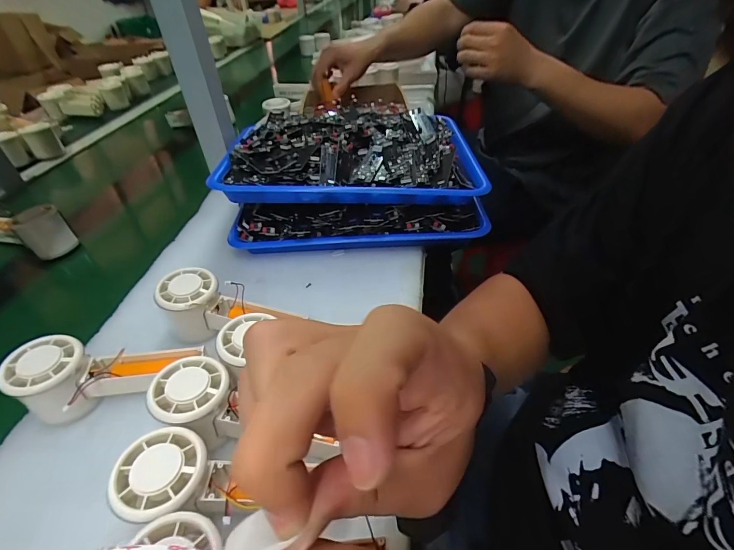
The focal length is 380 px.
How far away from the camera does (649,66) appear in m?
0.650

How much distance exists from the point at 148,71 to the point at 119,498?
1.291 metres

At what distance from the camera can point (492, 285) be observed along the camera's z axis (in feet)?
1.105

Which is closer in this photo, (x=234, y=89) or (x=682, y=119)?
(x=682, y=119)

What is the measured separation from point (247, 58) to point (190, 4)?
1.204 m

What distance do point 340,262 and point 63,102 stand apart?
918 millimetres

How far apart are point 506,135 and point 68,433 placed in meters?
1.039

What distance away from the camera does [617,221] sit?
26.0cm

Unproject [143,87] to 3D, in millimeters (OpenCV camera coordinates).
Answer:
(-617, -518, 1046)

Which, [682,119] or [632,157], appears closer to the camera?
[682,119]

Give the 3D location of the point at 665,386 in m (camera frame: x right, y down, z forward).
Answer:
(0.182, 0.068, 0.232)

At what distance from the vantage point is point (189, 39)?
0.452m

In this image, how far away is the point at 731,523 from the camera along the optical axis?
0.591ft

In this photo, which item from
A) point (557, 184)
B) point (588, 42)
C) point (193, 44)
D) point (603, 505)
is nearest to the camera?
point (603, 505)

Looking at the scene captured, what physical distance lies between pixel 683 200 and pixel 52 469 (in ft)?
1.611

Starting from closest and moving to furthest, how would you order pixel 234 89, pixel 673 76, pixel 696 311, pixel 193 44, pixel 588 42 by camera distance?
pixel 696 311 < pixel 193 44 < pixel 673 76 < pixel 588 42 < pixel 234 89

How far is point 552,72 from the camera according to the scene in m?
0.648

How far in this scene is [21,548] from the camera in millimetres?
263

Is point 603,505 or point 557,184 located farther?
point 557,184

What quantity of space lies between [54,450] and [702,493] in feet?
1.504

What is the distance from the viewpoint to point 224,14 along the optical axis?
4.855 feet

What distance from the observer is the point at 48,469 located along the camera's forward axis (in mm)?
306

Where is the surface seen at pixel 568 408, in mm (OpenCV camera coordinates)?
(186, 124, 350)
